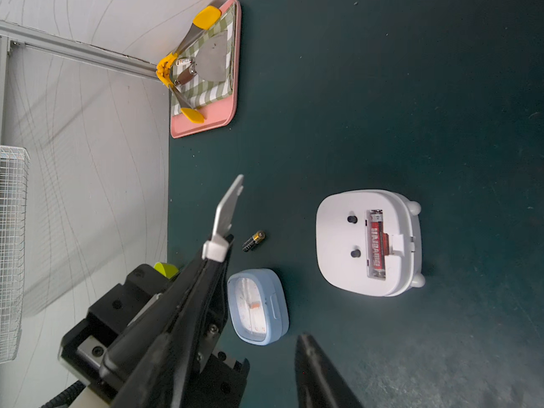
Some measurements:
the surface at (438, 130) distance to camera (cm): 27.4
3D distance between the surface at (168, 383) and the surface at (360, 89) (cm): 32.3
the surface at (271, 127) depth (from camera) (cm): 42.9
